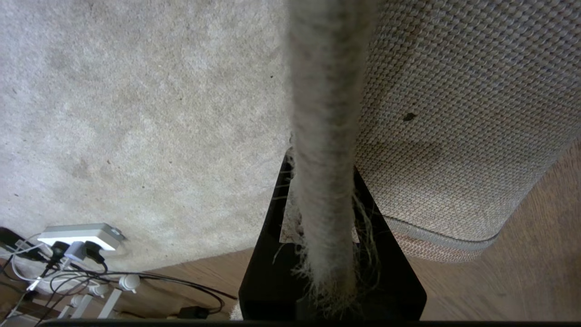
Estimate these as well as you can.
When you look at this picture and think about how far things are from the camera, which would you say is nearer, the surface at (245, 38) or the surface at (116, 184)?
the surface at (245, 38)
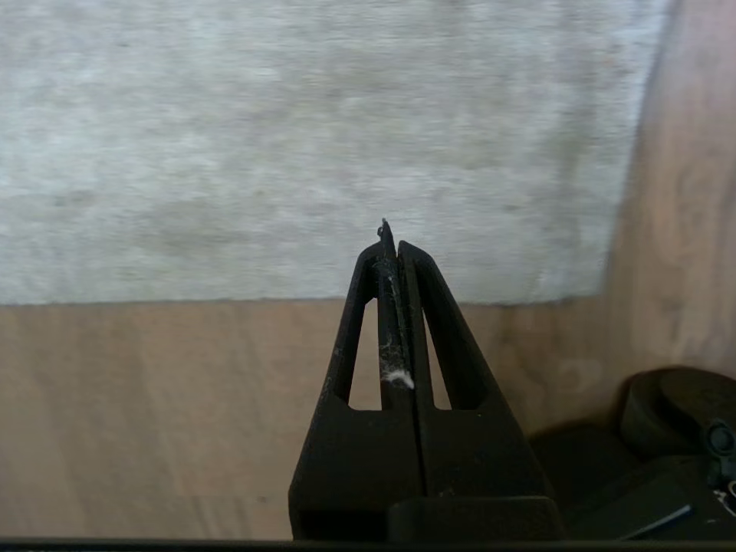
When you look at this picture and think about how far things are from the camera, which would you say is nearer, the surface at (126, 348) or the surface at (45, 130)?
the surface at (45, 130)
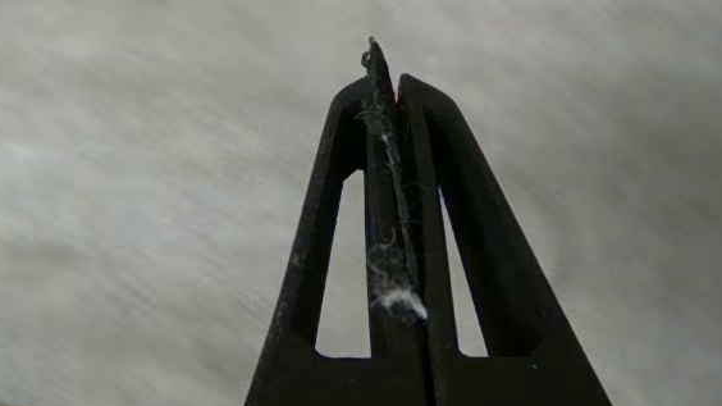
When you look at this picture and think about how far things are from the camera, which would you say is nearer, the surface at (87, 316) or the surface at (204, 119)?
the surface at (204, 119)
